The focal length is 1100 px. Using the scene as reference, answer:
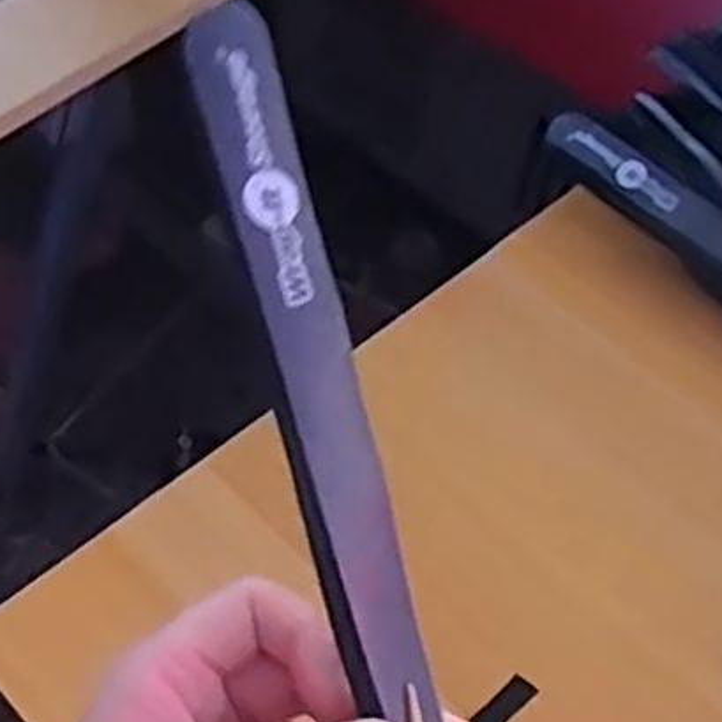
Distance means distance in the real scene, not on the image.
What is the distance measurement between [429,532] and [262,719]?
0.545 feet

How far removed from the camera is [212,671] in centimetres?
26.7

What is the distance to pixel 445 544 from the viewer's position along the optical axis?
0.429m

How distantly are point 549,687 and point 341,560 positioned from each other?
193mm

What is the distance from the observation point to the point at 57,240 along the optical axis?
0.886m

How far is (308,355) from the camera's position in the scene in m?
0.256

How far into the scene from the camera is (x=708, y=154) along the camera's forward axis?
1.914 feet

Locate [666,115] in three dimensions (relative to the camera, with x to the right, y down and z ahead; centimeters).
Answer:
(15.2, -12.1, 59.6)

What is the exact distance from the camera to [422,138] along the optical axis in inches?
45.93

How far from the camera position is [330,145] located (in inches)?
47.15

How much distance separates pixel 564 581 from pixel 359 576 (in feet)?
0.670

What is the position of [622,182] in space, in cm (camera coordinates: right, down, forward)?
(11.9, -8.0, 54.2)

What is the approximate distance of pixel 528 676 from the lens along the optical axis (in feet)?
1.347

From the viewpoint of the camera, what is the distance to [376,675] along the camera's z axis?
24.7cm

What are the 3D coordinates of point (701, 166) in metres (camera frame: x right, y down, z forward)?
(0.164, -0.092, 0.576)
